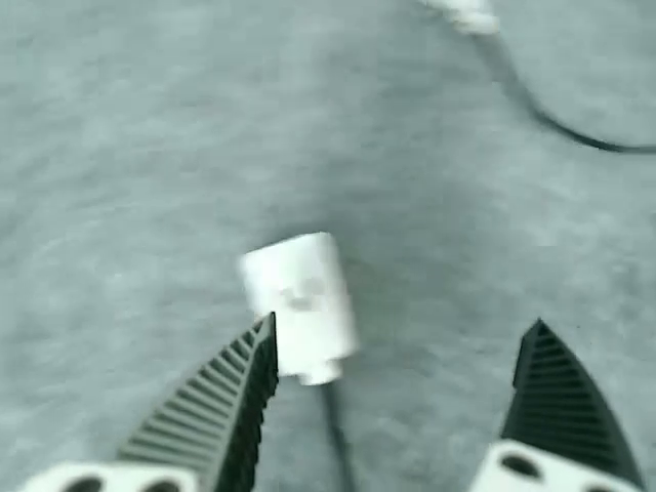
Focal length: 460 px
The camera is separated from the spot at 399,290 by 0.199 metres.
In camera coordinates, the spot at 577,380 has a depth of 0.091 metres.
The estimated depth of the spot at 399,214 from the camera is 0.202 metres.
From the lens, the spot at 602,371 is about 0.207 metres away.
The depth at the spot at 388,299 is 0.198 metres.
Measured from the camera, the spot at 292,433 is 0.189 metres away.
